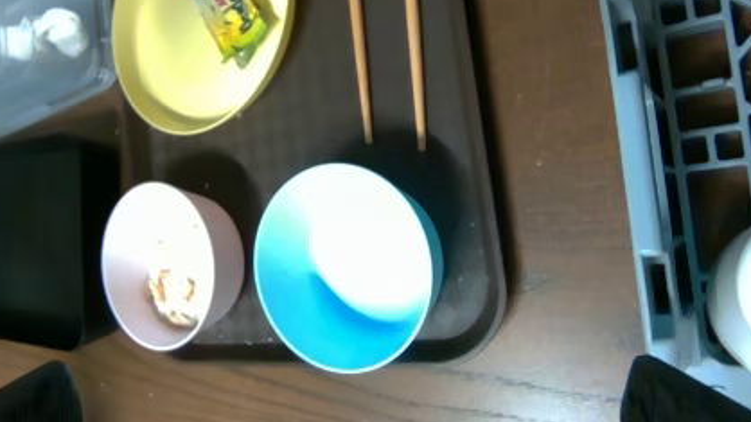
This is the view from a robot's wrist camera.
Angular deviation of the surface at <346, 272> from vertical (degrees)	86°
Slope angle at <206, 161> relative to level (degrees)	0°
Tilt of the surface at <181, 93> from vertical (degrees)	88°
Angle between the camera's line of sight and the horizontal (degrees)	61°
